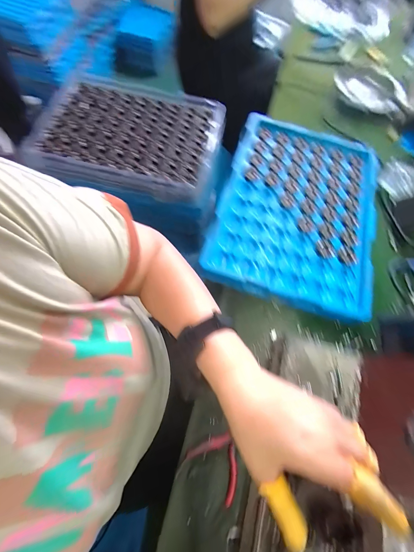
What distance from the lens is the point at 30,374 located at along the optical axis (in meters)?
0.162

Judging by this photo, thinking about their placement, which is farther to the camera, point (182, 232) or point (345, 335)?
point (182, 232)

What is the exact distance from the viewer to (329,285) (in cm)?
38.3

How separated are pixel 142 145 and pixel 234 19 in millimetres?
636

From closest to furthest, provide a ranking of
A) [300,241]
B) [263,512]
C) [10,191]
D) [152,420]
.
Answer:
1. [10,191]
2. [263,512]
3. [152,420]
4. [300,241]

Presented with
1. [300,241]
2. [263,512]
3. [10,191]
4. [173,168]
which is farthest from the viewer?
[173,168]

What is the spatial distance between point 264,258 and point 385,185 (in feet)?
1.038

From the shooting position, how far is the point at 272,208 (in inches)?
16.94

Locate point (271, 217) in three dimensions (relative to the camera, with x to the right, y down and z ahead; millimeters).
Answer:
(118, -107, 423)

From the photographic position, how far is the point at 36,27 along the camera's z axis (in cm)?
125.9

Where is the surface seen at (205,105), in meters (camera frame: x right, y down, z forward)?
(-0.004, -0.406, 0.555)

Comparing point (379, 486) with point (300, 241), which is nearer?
point (379, 486)

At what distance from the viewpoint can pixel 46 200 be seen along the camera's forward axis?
0.180 metres

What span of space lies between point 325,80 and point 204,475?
0.865 meters

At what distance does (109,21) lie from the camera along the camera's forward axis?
5.516 feet

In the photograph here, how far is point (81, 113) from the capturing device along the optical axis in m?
0.531

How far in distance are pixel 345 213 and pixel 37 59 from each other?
169.8 cm

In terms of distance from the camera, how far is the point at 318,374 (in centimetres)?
29.4

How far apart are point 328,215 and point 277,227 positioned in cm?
10.5

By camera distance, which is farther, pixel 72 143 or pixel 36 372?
pixel 72 143

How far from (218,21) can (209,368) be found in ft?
3.354

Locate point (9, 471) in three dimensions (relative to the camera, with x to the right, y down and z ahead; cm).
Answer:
(-13.4, 13.3, 15.8)

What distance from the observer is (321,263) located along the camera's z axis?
1.293ft
